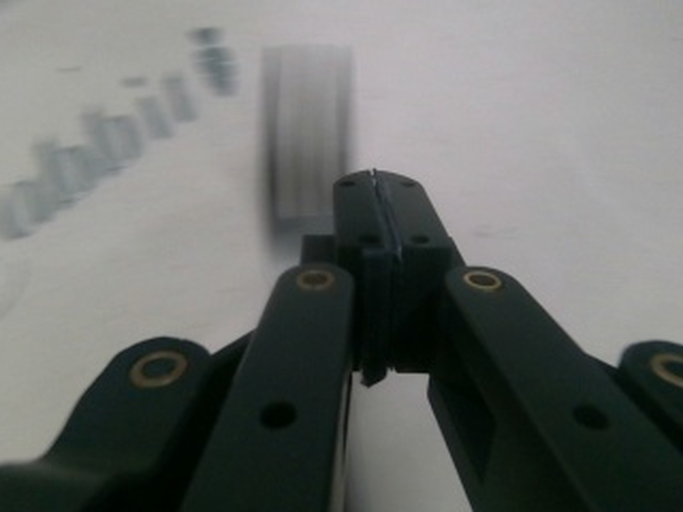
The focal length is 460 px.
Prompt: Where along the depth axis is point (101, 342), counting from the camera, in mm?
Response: around 110 millimeters

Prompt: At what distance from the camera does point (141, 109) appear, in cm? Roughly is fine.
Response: around 12 centimeters

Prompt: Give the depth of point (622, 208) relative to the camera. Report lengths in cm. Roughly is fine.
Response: around 15 centimeters

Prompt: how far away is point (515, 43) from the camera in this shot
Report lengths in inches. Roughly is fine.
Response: around 6 inches

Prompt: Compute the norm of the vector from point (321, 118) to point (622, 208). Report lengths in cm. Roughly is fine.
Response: around 10 centimeters

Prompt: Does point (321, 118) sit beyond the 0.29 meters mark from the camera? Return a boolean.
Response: false

